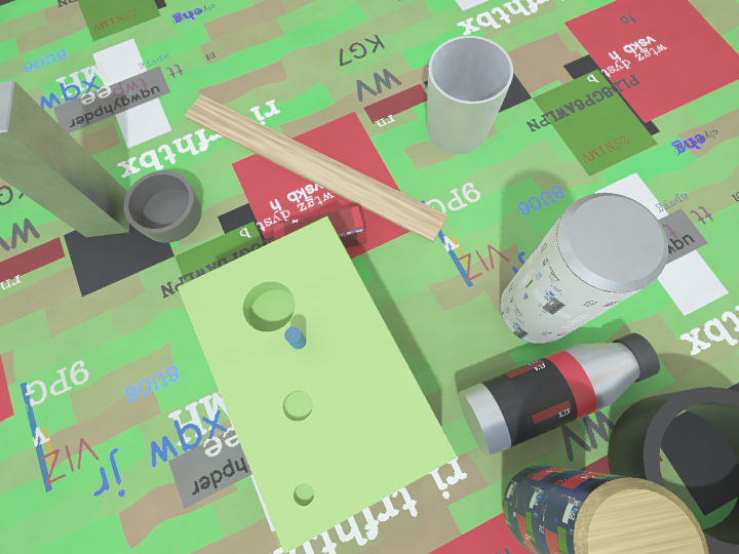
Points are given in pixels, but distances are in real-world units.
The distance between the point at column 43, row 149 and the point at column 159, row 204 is 11 centimetres.
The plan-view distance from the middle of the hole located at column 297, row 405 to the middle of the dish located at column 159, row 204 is 20 centimetres.
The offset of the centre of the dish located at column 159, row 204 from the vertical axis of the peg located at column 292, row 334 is 17 centimetres.
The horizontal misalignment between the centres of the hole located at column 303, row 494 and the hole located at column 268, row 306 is 11 centimetres.
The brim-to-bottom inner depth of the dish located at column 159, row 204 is 2 centimetres.
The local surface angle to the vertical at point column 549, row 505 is 0°.
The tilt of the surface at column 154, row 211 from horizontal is 0°.
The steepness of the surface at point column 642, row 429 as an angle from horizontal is 90°.
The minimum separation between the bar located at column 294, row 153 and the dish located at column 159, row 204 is 6 centimetres.
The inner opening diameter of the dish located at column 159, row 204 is 5 centimetres.
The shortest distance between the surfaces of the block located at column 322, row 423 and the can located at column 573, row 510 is 5 centimetres.
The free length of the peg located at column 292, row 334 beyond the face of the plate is 2 centimetres.
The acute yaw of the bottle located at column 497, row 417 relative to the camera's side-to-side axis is 21°.
